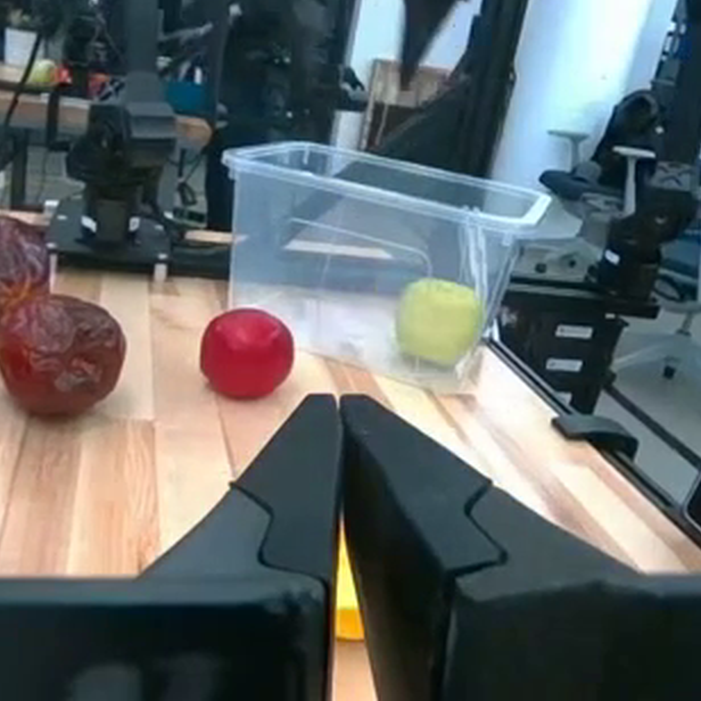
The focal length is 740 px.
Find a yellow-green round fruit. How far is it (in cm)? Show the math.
Position in the image: (438, 324)
Edge pixels: (400, 312), (479, 332)
Apparent size = √((479 - 400)² + (332 - 312)²) = 81 px
Real size ≈ 6.3 cm
Distance from the camera = focal length · real size / apparent size = 740 · 6.3 / 81 = 57.6 cm
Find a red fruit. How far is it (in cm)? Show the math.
Position in the image: (244, 337)
Edge pixels: (201, 353), (292, 353)
Apparent size = 292 - 201 = 91 px
Real size ≈ 6.5 cm
Distance from the camera = focal length · real size / apparent size = 740 · 6.5 / 91 = 52.9 cm
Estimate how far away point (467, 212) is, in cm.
52.4
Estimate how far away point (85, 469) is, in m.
0.42
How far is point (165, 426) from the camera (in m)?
0.48
